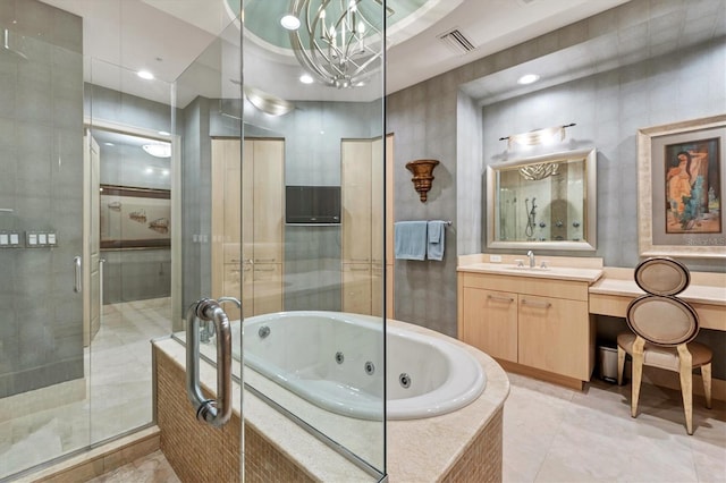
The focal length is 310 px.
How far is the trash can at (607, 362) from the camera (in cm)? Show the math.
Edges: (607, 345), (607, 381)
Physical size ≈ 26.9 cm
Size in the image = 381 − 345 = 36 px
Distance = focal length × physical size / size in the image = 310 × 26.9 / 36 = 231.6 cm
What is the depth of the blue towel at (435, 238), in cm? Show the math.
Edges: (437, 220), (433, 260)
Physical size ≈ 37.7 cm
Size in the image = √((437 − 433)² + (260 − 220)²) = 40 px
Distance = focal length × physical size / size in the image = 310 × 37.7 / 40 = 292.2 cm
